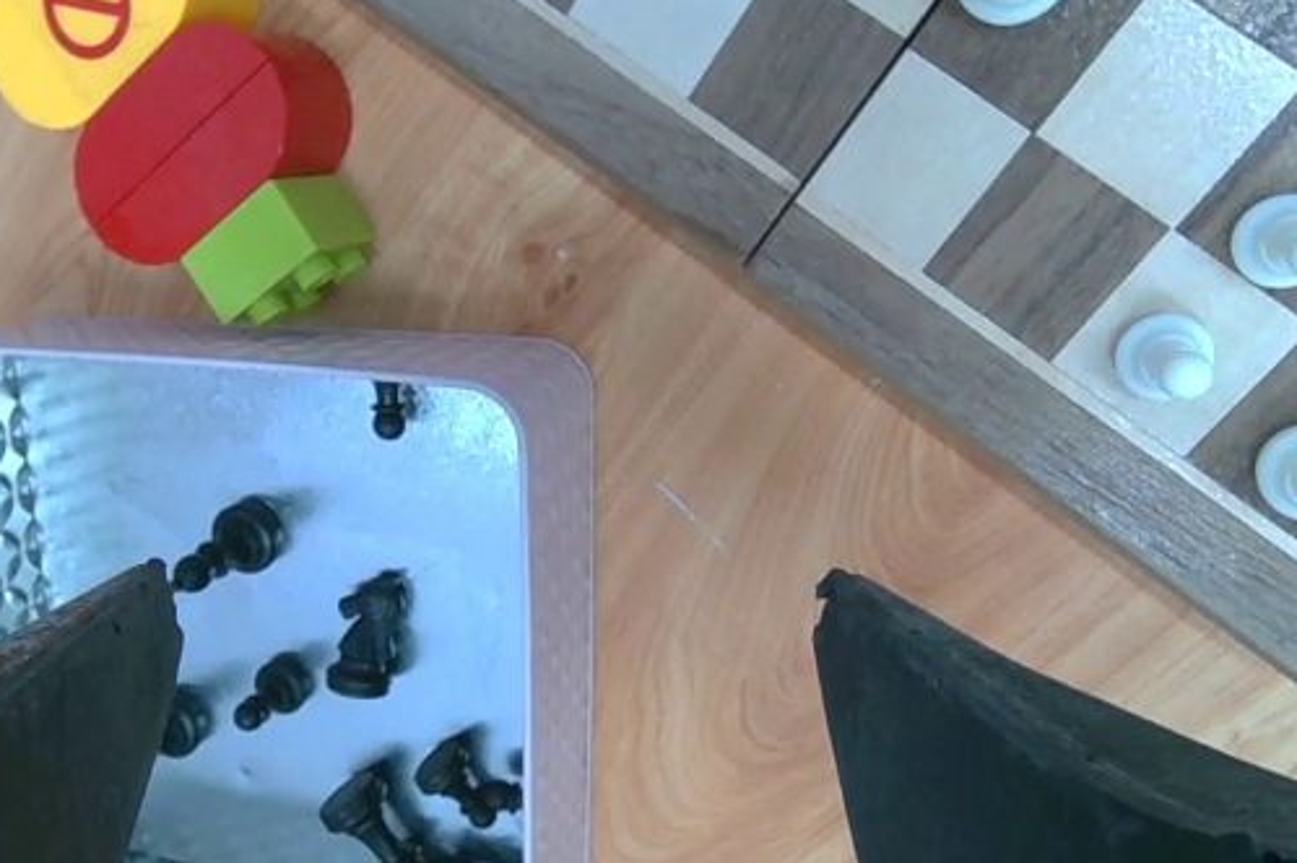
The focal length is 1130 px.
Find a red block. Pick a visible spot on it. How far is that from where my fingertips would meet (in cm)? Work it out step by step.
Where the fingertips would meet: pixel (495, 593), depth ≈ 14.9 cm
Red block: pixel (230, 118), depth ≈ 24.9 cm
Ahead = object depth - fingertip depth = 24.9 - 14.9 = 10.0 cm
Right of the fingertips ≈ -6.0 cm
Down from the fingertips ≈ -9.4 cm
Straight-line distance = √(ahead² + right² + down²) = √(10.0² + (-6.0)² + (-9.4)²) = 15.0 cm
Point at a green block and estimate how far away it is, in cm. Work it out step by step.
Pixel: (282, 248)
Edges: (208, 303), (353, 198)
Apparent span = √((353 - 208)² + (303 - 198)²) = 179 px
Actual span ≈ 4.3 cm
Distance = focal length × actual span / apparent span = 1130 × 4.3 / 179 = 27.1 cm
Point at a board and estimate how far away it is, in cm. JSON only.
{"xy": [978, 188], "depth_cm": 20.8}
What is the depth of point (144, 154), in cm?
25.9
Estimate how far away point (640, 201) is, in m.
0.255
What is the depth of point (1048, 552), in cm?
24.6
